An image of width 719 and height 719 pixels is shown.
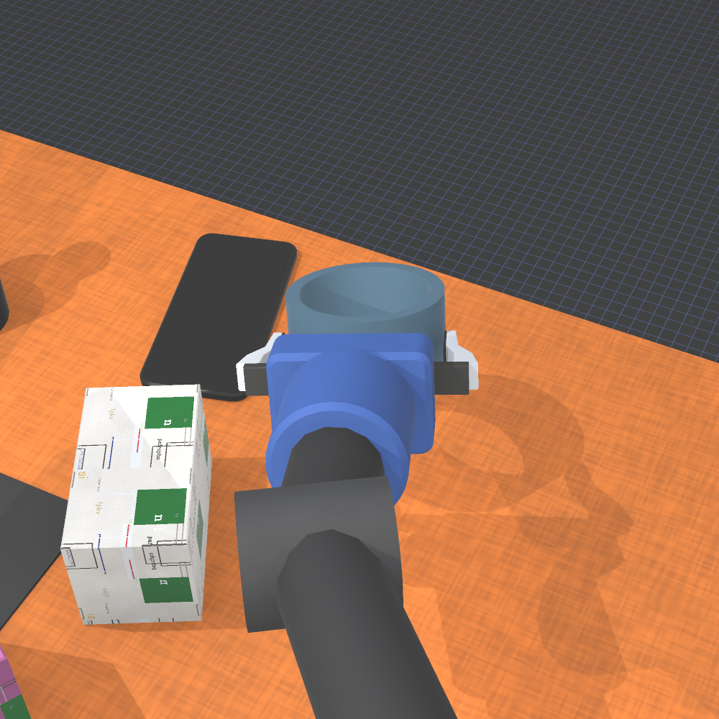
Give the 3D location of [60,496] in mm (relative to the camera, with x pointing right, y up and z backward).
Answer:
(-188, -86, -818)

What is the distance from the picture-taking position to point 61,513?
80.6cm

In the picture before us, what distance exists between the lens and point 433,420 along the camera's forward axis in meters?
0.674

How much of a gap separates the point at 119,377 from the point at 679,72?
7.009ft

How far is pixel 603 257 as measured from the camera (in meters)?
2.352

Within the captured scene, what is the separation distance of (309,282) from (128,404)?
5.07 inches

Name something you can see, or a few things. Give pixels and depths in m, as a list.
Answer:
- phone [220, 313]: 0.919 m

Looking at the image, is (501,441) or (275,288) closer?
(501,441)

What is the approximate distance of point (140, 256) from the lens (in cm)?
97.5

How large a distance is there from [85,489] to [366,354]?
189 mm

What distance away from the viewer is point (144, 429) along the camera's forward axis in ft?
2.481

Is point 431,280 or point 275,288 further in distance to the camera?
point 275,288

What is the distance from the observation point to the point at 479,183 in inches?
98.64

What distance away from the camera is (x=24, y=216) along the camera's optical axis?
1.010 m

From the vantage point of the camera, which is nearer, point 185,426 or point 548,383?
point 185,426

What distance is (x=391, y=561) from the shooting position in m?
0.522

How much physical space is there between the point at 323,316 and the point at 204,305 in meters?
0.225

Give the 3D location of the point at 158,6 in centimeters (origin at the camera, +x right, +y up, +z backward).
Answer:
(-45.7, 80.1, -297.0)
